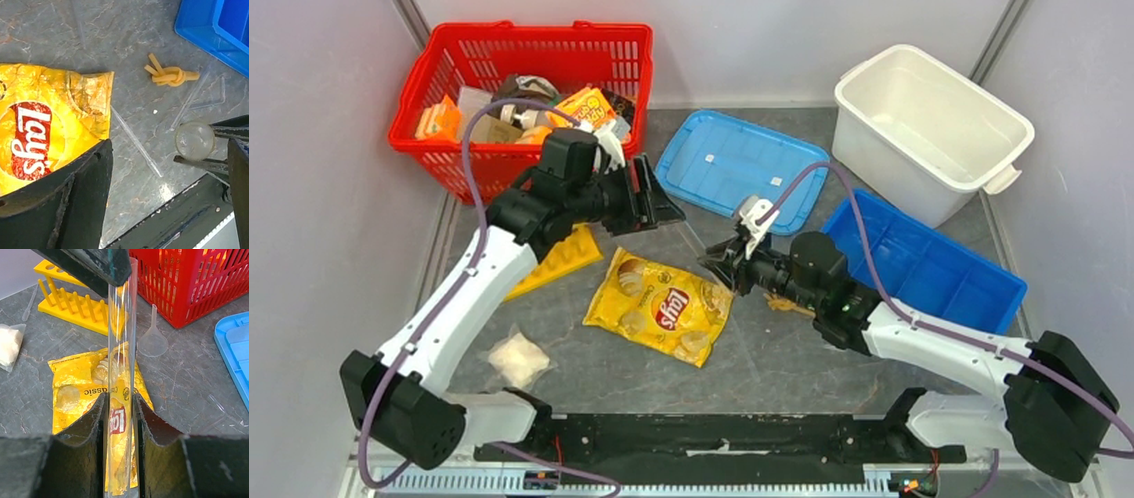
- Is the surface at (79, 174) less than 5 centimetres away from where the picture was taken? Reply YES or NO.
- NO
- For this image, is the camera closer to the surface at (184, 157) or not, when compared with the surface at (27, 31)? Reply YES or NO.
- YES
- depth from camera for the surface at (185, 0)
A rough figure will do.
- Maybe 44 centimetres.
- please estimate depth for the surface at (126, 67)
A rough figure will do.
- Depth: 41 centimetres.
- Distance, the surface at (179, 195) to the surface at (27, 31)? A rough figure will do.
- Best guess: 34 centimetres.
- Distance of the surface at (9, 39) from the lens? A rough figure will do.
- 33 centimetres from the camera.
